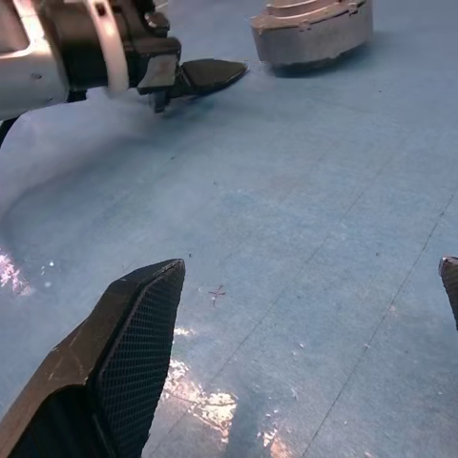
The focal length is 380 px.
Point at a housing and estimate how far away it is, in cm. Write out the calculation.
Pixel: (312, 29)
Endpoints: (253, 35), (369, 35)
Size in pixels = 369 − 253 = 116 px
Actual size ≈ 9.3 cm
Distance = focal length × actual size ÷ size in pixels = 380 × 9.3 ÷ 116 = 30.5 cm
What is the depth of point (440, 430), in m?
0.111
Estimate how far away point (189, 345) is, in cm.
15.4
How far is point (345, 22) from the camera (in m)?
0.280
